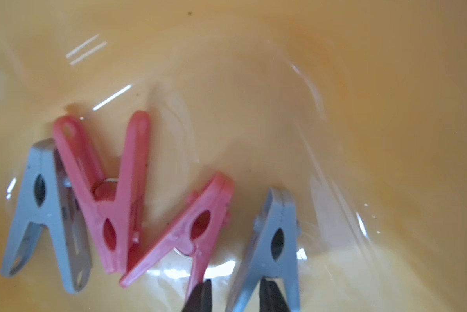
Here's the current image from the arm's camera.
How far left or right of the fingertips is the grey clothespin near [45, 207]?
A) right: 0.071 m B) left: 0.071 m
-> B
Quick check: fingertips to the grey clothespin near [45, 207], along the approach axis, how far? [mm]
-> 14 mm
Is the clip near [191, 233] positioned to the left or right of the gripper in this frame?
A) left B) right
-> A
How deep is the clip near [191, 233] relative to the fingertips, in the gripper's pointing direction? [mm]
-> 10 mm
